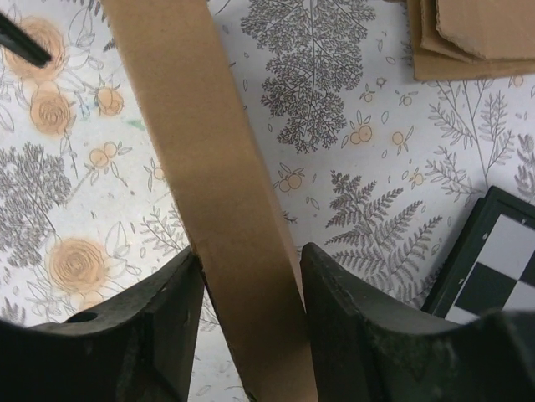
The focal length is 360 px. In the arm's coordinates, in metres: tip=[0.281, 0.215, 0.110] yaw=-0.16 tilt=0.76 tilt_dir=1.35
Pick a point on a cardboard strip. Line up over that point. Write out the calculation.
Cardboard strip: pixel (176, 64)
Spot straight below the gripper: (253, 249)
Offset right in the picture ≈ -0.025 m
Offset up in the picture ≈ 0.066 m
Picture right, in the arm's axes = (cos(yaw), sin(yaw)) = (cos(-0.16), sin(-0.16)) = (0.987, -0.159)
Picture up, in the arm's axes = (-sin(yaw), cos(yaw)) = (0.159, 0.987)
Move = offset right × picture right + offset up × picture up = -0.025 × (0.987, -0.159) + 0.066 × (0.159, 0.987) = (-0.014, 0.069) m
Goal = tip + move = (0.281, 0.215) + (-0.014, 0.069) = (0.267, 0.284) m
Length of the move = √((-0.014)² + 0.069²) = 0.070 m
Lined up before the move (within 0.02 m)? 0.070 ≥ 0.02, so no
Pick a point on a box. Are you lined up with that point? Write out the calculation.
Box: pixel (498, 38)
Spot straight below the gripper: (253, 249)
Offset right in the picture ≈ 0.155 m
Offset up in the picture ≈ 0.111 m
Picture right, in the arm's axes = (cos(yaw), sin(yaw)) = (cos(-0.16), sin(-0.16)) = (0.987, -0.159)
Picture up, in the arm's axes = (-sin(yaw), cos(yaw)) = (0.159, 0.987)
Move = offset right × picture right + offset up × picture up = 0.155 × (0.987, -0.159) + 0.111 × (0.159, 0.987) = (0.171, 0.085) m
Goal = tip + move = (0.281, 0.215) + (0.171, 0.085) = (0.452, 0.300) m
Length of the move = √(0.171² + 0.085²) = 0.191 m
Lined up (within 0.02 m)? 0.191 ≥ 0.02, so no
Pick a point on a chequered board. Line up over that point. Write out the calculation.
Chequered board: pixel (531, 274)
Spot straight below the gripper: (253, 249)
Offset right in the picture ≈ 0.201 m
Offset up in the picture ≈ -0.043 m
Picture right, in the arm's axes = (cos(yaw), sin(yaw)) = (cos(-0.16), sin(-0.16)) = (0.987, -0.159)
Picture up, in the arm's axes = (-sin(yaw), cos(yaw)) = (0.159, 0.987)
Move = offset right × picture right + offset up × picture up = 0.201 × (0.987, -0.159) + (-0.043) × (0.159, 0.987) = (0.192, -0.074) m
Goal = tip + move = (0.281, 0.215) + (0.192, -0.074) = (0.473, 0.141) m
Length of the move = √(0.192² + (-0.074)²) = 0.206 m
Lined up before the move (within 0.02 m)? 0.206 ≥ 0.02, so no
